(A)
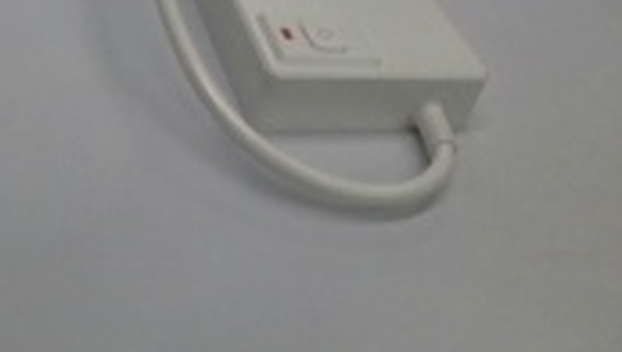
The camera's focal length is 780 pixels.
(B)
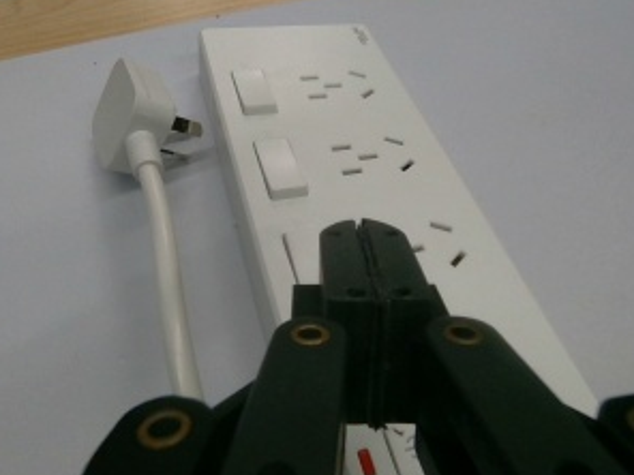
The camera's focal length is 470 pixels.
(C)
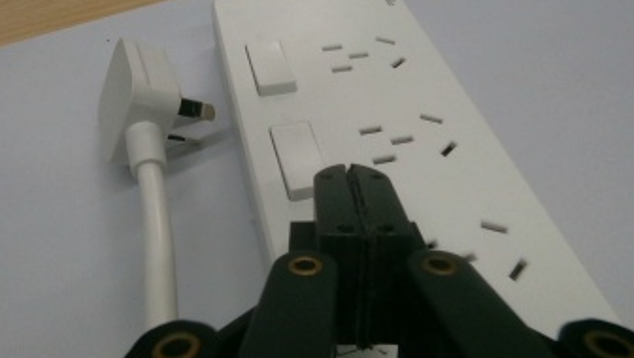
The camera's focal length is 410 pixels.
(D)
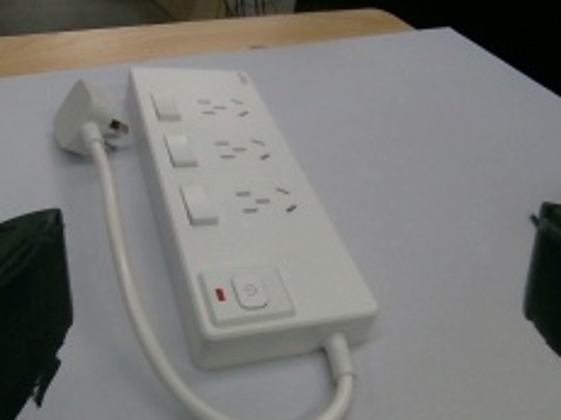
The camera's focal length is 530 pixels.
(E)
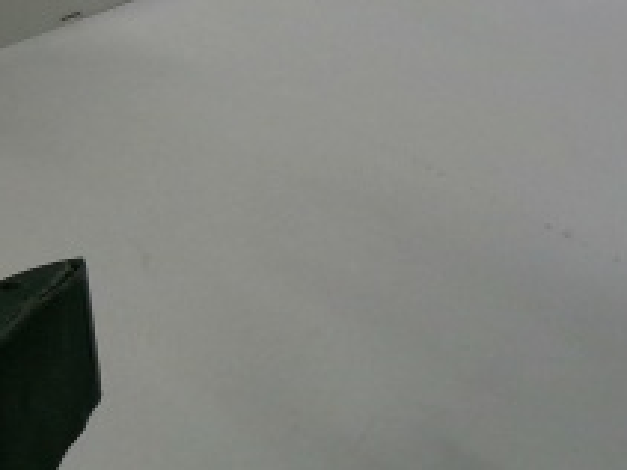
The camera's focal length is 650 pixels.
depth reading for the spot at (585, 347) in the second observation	17.6 cm
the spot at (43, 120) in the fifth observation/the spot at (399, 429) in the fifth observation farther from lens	the spot at (43, 120) in the fifth observation
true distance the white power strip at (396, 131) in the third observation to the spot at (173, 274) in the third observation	8.5 cm
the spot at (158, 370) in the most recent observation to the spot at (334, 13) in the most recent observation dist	17.2 cm
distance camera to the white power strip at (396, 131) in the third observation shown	14.1 cm
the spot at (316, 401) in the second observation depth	5.8 cm
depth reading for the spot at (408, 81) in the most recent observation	23.2 cm
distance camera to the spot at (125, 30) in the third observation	19.7 cm
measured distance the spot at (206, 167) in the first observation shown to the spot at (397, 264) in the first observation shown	6.6 cm
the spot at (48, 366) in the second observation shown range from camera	14.3 cm
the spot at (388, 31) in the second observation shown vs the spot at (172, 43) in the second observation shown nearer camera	the spot at (172, 43) in the second observation shown
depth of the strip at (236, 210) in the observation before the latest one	27.1 cm
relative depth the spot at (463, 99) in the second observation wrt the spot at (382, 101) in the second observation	5.3 cm
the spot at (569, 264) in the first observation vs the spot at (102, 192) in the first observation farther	the spot at (569, 264) in the first observation
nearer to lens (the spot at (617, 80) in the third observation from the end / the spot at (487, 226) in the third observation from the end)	the spot at (487, 226) in the third observation from the end
